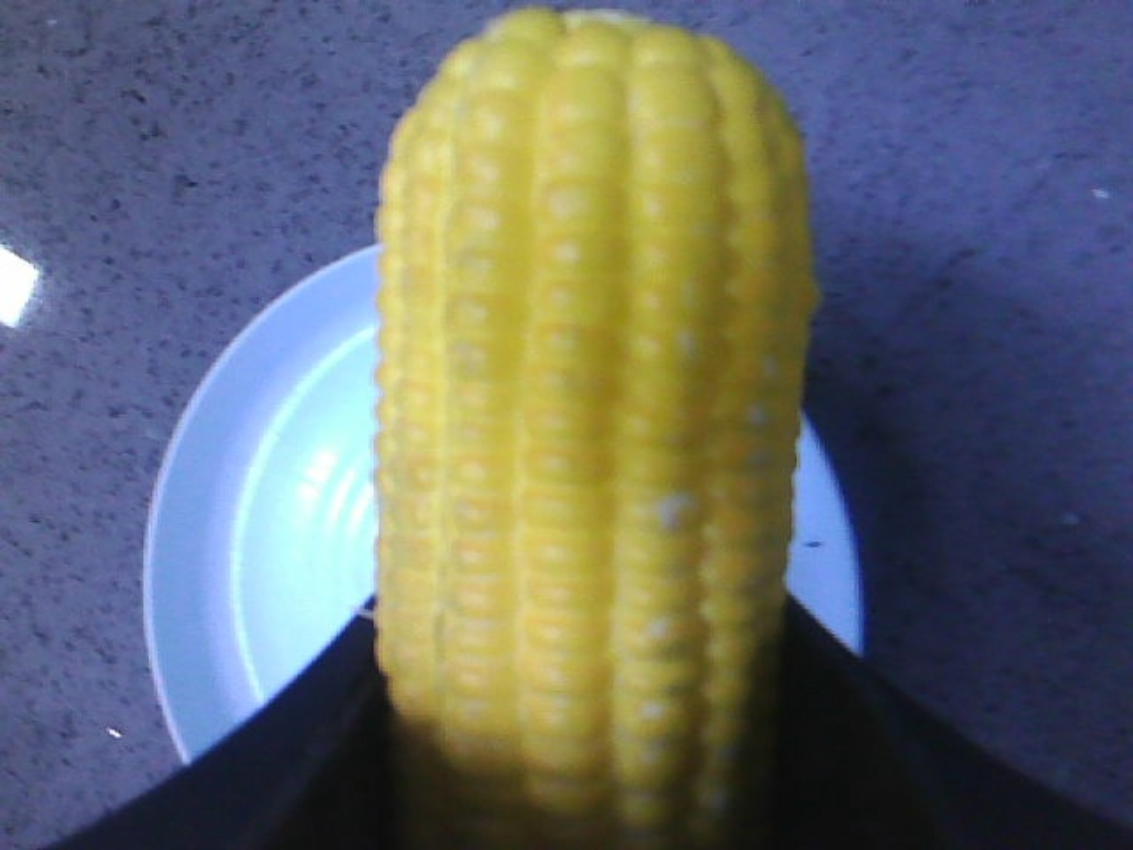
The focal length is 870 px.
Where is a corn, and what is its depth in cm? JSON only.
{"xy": [599, 296], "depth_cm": 7.5}
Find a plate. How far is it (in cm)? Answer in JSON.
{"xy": [261, 530], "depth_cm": 24.8}
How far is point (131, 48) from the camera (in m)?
0.276
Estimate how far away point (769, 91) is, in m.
0.084
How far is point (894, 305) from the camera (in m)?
0.231
